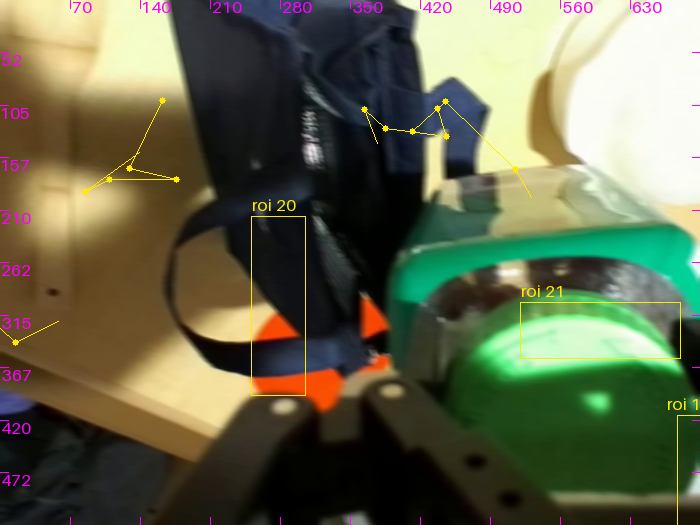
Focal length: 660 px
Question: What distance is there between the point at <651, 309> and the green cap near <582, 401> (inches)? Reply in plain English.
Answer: Roughly 1.4 inches.

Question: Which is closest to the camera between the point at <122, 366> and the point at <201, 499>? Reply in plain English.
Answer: The point at <201, 499> is closer.

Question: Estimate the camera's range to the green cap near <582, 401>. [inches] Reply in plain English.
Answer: Roughly 5.2 inches from the viewpoint.

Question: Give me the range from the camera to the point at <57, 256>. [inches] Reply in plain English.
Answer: 23.7 inches or so.

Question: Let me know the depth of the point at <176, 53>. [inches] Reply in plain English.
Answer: Looks like 21.7 inches.

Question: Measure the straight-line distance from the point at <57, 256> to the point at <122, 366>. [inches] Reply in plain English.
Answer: About 5.3 inches, straight-line.

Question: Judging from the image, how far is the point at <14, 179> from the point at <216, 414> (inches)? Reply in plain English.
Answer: Approximately 12.5 inches.

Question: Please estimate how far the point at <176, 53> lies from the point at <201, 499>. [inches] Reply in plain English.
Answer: Roughly 20.1 inches.

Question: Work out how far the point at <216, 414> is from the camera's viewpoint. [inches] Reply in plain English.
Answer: 29.4 inches or so.

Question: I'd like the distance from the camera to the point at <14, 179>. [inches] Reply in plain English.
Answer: Roughly 22.2 inches.

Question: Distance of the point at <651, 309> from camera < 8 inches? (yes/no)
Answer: Yes

